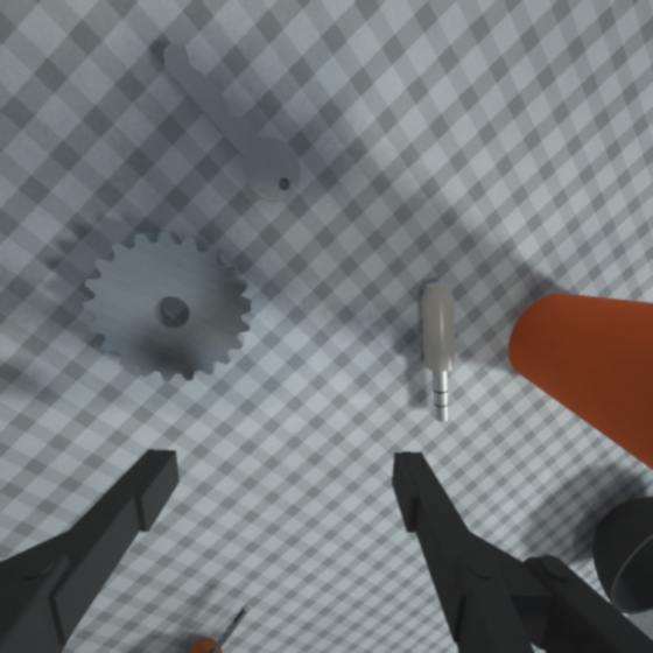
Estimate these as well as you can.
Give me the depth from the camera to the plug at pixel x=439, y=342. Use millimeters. about 129 mm
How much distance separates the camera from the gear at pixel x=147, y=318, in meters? about 0.11 m
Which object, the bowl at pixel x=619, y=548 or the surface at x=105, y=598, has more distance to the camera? the bowl at pixel x=619, y=548
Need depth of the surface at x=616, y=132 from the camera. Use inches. about 5 in
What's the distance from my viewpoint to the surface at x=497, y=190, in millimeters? about 126 mm
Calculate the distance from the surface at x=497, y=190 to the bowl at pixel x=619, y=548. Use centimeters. about 23 cm
